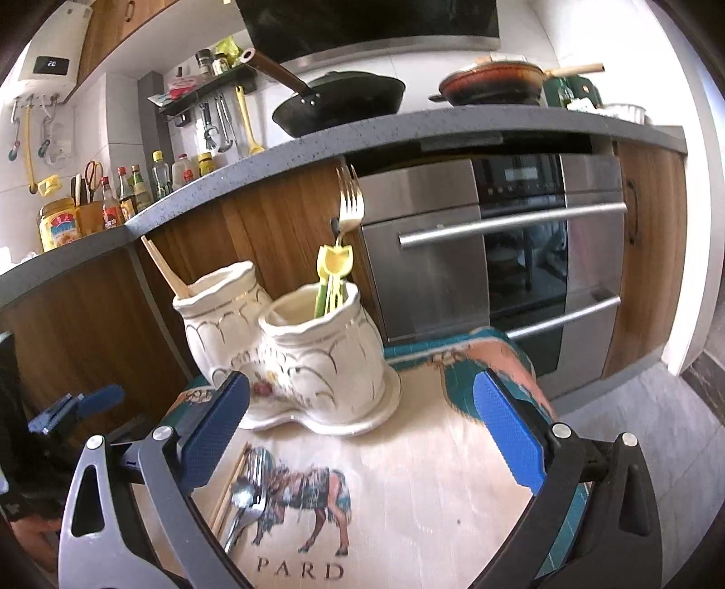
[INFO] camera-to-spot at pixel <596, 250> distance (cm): 43.0
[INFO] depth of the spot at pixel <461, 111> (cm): 33.5
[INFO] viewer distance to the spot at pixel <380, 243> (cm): 45.1
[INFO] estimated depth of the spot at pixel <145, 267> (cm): 47.3
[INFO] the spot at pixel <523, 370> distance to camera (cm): 24.3
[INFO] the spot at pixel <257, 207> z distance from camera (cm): 42.9
